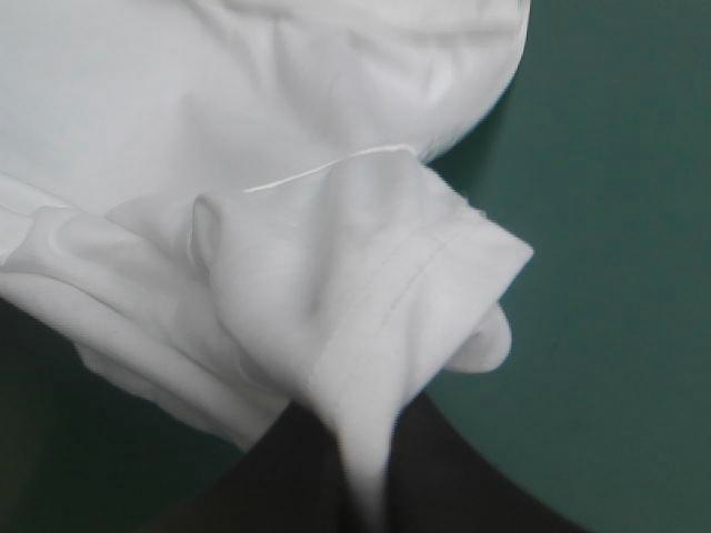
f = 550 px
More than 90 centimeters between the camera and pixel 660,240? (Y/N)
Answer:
N.
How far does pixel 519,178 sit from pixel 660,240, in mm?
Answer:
Around 105 millimeters, point to point.
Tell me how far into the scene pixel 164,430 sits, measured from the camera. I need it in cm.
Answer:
Roughly 36.8 centimeters.
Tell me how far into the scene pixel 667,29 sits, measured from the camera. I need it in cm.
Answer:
About 44.2 centimeters.
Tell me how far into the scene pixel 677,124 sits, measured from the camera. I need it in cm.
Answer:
Depth: 41.3 centimeters.
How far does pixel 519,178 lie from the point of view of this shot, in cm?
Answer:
Roughly 41.3 centimeters from the viewpoint.
